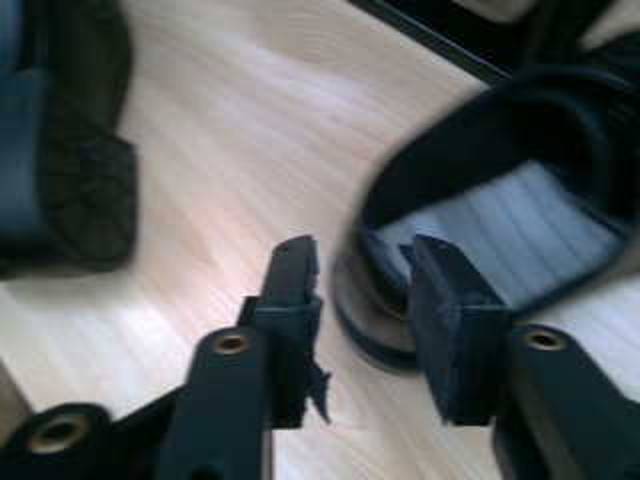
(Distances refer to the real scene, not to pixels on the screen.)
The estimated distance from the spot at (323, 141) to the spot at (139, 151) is twelve centimetres.
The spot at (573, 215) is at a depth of twenty-two centimetres.
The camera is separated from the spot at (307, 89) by twenty-eight centimetres.
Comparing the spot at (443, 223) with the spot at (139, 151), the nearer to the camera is the spot at (443, 223).
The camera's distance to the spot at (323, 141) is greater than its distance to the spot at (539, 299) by six centimetres.
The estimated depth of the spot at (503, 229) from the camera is twenty-two centimetres.
